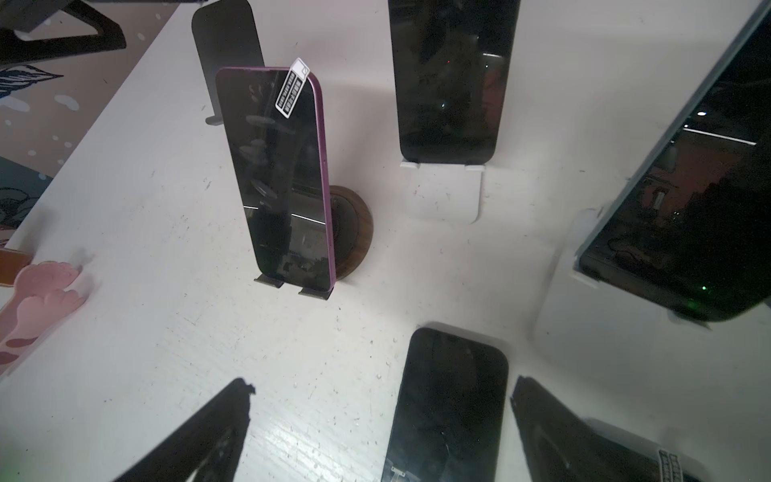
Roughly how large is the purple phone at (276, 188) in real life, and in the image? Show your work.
Real size ≈ 14.4 cm
Opposite edges: (266, 67), (284, 281)
Apparent size = √((284 − 266)² + (281 − 67)²) = 215 px
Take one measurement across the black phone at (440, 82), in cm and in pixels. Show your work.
Real size ≈ 7.1 cm
Opposite edges: (395, 82), (506, 82)
Apparent size = 506 − 395 = 111 px
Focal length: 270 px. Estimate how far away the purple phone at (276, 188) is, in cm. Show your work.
Distance = focal length × real size / apparent size = 270 × 14.4 / 215 = 18.1 cm
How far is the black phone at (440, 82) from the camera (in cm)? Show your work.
Distance = focal length × real size / apparent size = 270 × 7.1 / 111 = 17.3 cm
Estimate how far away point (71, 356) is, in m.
0.292
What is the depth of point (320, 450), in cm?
21.0
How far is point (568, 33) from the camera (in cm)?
27.8
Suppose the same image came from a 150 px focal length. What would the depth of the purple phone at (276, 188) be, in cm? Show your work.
Distance = focal length × real size / apparent size = 150 × 14.4 / 215 = 10.0 cm
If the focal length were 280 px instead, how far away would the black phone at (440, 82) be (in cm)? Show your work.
Distance = focal length × real size / apparent size = 280 × 7.1 / 111 = 17.9 cm
